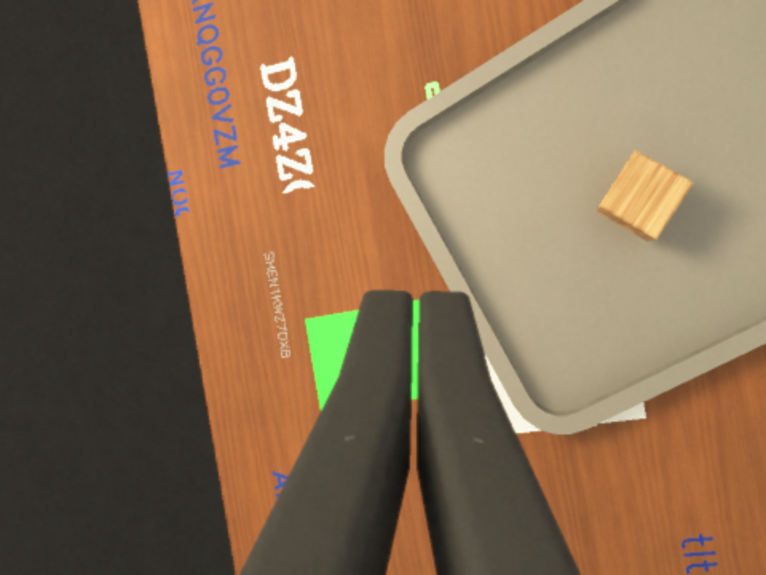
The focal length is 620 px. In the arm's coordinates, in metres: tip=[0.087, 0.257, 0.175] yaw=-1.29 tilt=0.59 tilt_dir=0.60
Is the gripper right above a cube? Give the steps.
Cube: pixel (643, 197)
Spot straight below the gripper: (490, 301)
Gap right in the picture ~ 0.054 m
Gap up in the picture ~ 0.040 m
Picture right, in the arm's axes = (cos(yaw), sin(yaw)) = (cos(-1.29), sin(-1.29)) = (0.277, -0.961)
Picture up, in the arm's axes = (-sin(yaw), cos(yaw)) = (0.961, 0.277)
Move = gap right * picture right + gap up * picture up = 0.054 * (0.277, -0.961) + 0.040 * (0.961, 0.277) = (0.053, -0.041) m
Goal = tip + move = (0.087, 0.257) + (0.053, -0.041) = (0.140, 0.216) m
Length of the move = sqrt(0.053**2 + (-0.041)**2) = 0.067 m
Lined up (within 0.02 m)? 0.067 >= 0.02, so no
